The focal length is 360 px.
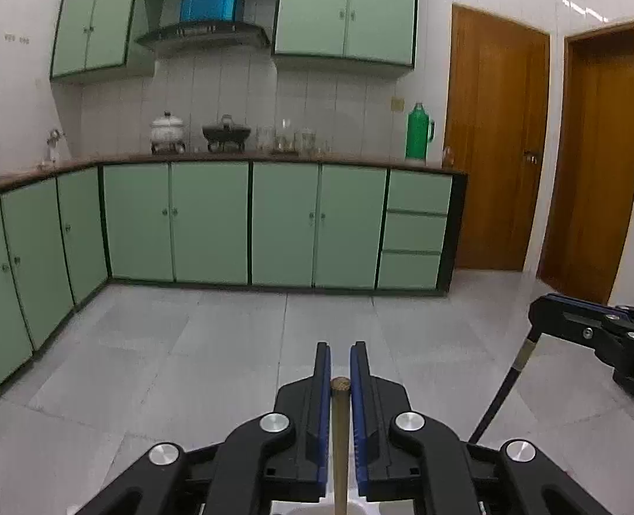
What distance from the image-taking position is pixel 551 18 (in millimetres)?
1953

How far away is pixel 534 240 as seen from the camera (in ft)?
8.391

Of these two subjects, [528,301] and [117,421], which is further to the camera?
[528,301]

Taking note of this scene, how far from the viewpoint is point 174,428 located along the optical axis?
3.383ft

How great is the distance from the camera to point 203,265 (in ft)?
6.612

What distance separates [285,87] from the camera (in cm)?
219.1

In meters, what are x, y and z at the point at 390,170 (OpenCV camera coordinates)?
(0.388, -0.465, 1.846)

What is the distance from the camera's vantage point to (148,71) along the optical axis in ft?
6.672

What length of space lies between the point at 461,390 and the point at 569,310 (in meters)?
1.340

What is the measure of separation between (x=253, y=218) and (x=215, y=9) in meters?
1.334

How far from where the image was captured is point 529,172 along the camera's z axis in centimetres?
240.8

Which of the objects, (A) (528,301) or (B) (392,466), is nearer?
(B) (392,466)

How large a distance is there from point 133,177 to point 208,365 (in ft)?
3.827

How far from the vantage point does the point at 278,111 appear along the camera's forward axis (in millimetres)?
2244

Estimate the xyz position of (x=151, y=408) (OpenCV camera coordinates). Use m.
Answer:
(-0.598, 0.533, 1.102)

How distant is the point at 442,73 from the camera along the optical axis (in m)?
2.161

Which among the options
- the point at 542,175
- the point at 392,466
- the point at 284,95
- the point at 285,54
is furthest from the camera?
the point at 542,175

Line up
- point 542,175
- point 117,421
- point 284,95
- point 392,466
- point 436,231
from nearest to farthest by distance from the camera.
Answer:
point 392,466 < point 117,421 < point 436,231 < point 284,95 < point 542,175

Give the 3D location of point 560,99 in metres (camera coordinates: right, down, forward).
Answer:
(1.859, -1.235, 2.102)

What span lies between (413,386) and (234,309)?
1.016m

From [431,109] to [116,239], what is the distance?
2.228 metres

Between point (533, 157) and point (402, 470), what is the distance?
2962mm

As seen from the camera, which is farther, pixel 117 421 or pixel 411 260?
pixel 411 260
